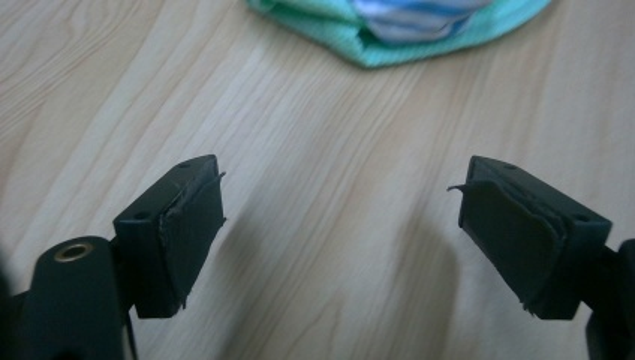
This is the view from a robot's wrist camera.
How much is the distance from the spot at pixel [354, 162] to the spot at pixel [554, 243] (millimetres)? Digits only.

69

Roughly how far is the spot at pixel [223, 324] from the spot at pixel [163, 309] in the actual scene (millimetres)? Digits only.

33

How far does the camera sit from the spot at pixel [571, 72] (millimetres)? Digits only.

140

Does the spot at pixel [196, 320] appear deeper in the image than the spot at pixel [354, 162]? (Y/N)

N

